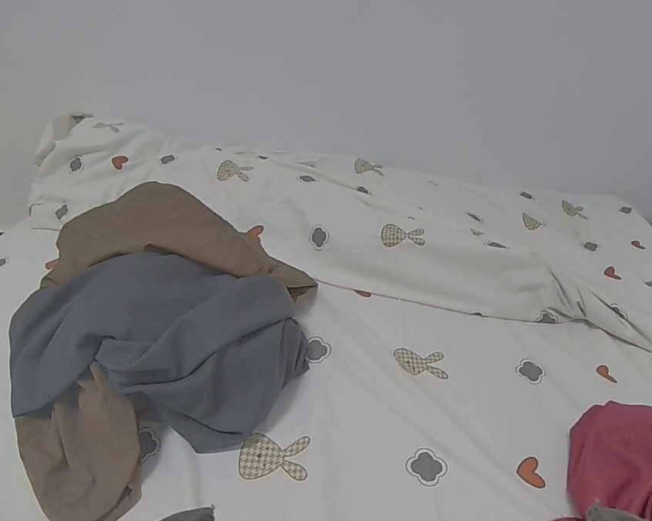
I'd like to know the distance between the point at (x=478, y=436) and the point at (x=172, y=392). Answer in cm. Leave out the unit.
Answer:
36.4
Range to the point at (x=173, y=463) in cm? Leave out the unit.
Answer:
40.4
How far is the point at (x=432, y=126) from where the picture was taken in cm? Leave out the unit.
Answer:
105.9
How far does the point at (x=172, y=392) lie from the point of view of this shot in cm? Leave out the unit.
Answer:
39.0
As seen in the photo, which lies farther from the camera: the point at (x=186, y=234) or the point at (x=56, y=469)?
Answer:
point at (x=186, y=234)
Estimate the distance that separates the point at (x=432, y=126) and the point at (x=594, y=314). Answer in cm. Leave out the unit.
Answer:
66.3
